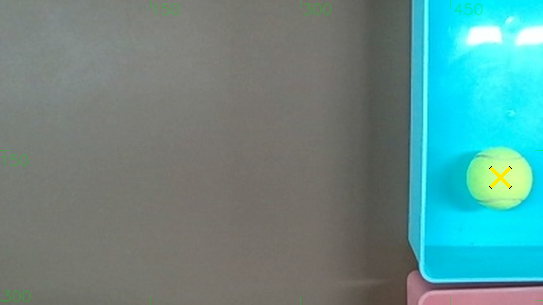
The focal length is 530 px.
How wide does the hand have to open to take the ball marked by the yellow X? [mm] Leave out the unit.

65

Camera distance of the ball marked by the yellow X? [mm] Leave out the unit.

534

